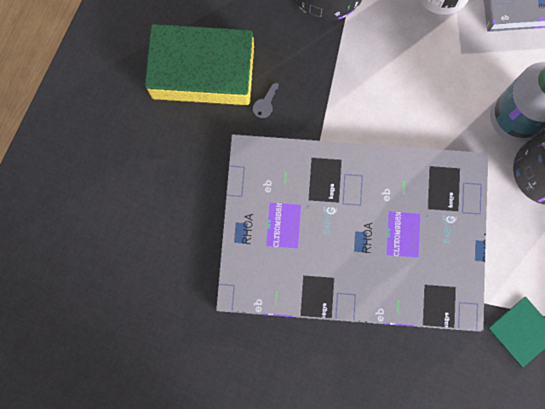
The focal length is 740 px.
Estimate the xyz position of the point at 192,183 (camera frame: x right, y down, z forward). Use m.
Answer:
(-0.077, -0.020, 0.705)

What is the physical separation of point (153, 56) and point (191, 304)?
23.3 centimetres

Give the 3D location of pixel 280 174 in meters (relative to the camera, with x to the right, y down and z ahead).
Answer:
(0.008, -0.028, 0.688)

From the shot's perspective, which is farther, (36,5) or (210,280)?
(36,5)

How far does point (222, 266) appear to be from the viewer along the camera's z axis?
67.5 centimetres

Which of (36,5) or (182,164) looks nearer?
(182,164)

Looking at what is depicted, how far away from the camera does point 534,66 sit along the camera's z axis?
0.627 metres

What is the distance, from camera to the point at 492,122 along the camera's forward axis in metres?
0.707

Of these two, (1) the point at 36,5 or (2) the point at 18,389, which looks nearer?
(2) the point at 18,389

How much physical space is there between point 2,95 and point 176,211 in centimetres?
90.1

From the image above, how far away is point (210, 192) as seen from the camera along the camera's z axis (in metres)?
0.703

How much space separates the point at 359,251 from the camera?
2.217ft

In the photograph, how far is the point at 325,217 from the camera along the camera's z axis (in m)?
0.681

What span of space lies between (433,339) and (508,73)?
267 mm

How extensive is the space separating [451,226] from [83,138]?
0.359m

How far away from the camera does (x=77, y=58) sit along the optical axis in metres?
0.727

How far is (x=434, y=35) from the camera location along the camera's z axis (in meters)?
0.726

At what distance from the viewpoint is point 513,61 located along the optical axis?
2.364 ft

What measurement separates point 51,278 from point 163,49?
0.780 feet

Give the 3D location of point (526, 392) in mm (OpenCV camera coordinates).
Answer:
(230, 170, 670)

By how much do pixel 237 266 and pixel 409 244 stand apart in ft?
0.520
